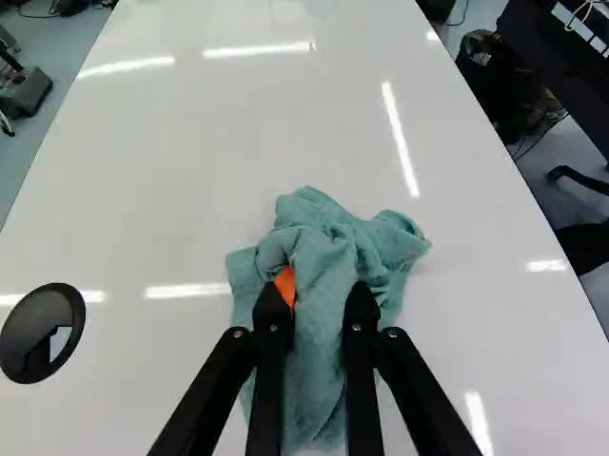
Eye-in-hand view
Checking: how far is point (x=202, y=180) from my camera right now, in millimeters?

That's 263 mm.

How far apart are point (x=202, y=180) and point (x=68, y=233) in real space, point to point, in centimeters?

Straight line: 14.9 cm.

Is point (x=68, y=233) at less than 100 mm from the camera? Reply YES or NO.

NO.

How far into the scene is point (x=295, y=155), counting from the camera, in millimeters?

Somewhere near 276 mm.

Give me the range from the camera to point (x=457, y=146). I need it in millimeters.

I'd estimate 275 mm.

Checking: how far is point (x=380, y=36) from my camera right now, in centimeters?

Roughly 37.1 cm from the viewpoint.

